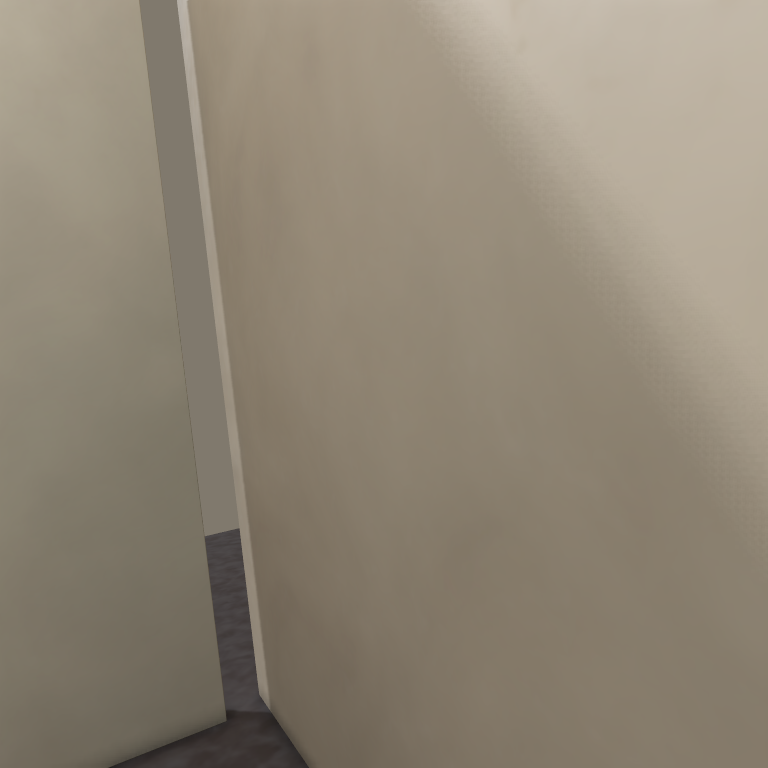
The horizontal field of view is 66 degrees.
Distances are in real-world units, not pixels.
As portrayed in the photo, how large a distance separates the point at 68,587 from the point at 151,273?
0.58 meters

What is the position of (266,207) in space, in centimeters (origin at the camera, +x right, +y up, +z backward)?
(-17.3, 25.9, -86.9)

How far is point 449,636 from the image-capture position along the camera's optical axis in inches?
22.37

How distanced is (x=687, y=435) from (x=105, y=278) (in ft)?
3.34

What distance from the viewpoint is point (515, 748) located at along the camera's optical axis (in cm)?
49.8

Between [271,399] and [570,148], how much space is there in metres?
0.67

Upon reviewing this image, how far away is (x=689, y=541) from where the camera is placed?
1.102 ft

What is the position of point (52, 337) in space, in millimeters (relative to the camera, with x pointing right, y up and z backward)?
(-572, 80, -1021)

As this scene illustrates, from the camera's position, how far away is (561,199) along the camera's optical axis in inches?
15.27

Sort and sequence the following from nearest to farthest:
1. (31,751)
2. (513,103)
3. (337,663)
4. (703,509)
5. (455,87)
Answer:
1. (703,509)
2. (513,103)
3. (455,87)
4. (337,663)
5. (31,751)

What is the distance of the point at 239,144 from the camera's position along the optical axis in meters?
0.94

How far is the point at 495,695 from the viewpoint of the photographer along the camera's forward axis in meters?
0.51

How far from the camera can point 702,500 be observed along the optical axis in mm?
326

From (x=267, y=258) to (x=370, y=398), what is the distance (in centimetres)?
35.2

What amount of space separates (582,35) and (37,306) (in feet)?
3.18

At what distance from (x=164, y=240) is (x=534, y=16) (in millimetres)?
887

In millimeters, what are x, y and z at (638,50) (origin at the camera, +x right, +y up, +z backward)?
(141, 185, -328)

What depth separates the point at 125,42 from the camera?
3.555 ft

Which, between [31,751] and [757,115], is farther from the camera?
[31,751]

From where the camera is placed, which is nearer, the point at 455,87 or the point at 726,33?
the point at 726,33

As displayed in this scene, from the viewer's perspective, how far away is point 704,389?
0.32m

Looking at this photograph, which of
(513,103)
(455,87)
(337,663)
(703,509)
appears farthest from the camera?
(337,663)

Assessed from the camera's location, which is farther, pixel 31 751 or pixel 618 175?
pixel 31 751
